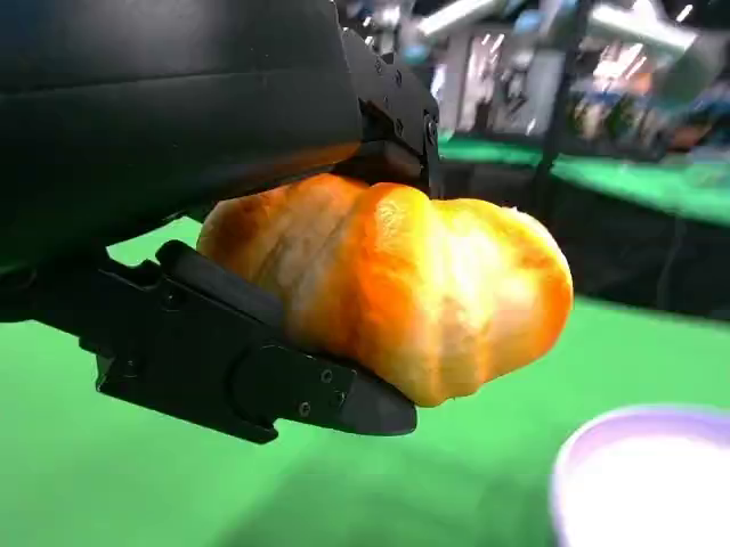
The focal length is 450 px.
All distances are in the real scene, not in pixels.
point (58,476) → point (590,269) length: 852 mm.
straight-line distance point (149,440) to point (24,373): 116 mm.
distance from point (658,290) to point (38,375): 897 mm.
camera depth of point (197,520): 193 mm.
